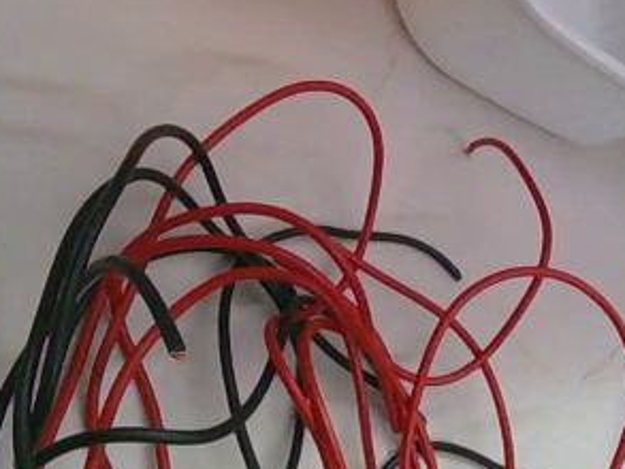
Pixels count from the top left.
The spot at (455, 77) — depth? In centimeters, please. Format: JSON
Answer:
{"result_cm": 33.7}
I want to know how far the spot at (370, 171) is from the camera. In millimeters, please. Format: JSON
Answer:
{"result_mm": 302}
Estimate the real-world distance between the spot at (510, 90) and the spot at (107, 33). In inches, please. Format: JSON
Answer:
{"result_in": 6.3}
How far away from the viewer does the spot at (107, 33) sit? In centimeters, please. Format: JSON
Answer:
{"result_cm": 25.7}
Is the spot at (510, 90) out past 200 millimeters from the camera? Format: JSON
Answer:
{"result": true}
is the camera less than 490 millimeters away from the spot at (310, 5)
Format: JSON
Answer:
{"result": true}
